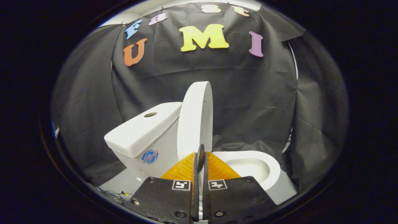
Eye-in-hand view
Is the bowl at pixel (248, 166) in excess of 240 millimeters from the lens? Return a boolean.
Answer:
true
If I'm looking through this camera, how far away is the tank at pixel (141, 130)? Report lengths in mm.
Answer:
The tank at pixel (141, 130) sits about 207 millimeters away.
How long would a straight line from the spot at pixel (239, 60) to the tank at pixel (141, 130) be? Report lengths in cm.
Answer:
About 89.7 centimeters, straight-line.
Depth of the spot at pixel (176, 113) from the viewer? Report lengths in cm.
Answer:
The spot at pixel (176, 113) sits about 37.3 centimeters away.
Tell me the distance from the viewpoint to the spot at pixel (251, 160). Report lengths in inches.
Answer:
Depth: 17.5 inches.
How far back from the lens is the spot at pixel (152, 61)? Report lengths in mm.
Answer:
The depth is 785 millimeters.
